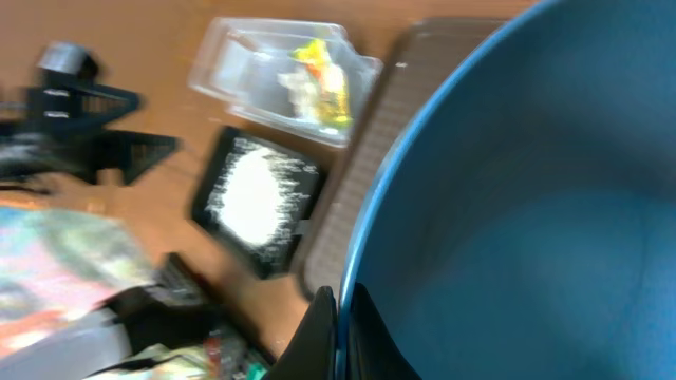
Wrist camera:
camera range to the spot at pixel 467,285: 13.0 cm
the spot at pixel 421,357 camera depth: 12.0 cm
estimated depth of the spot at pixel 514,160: 12.9 cm
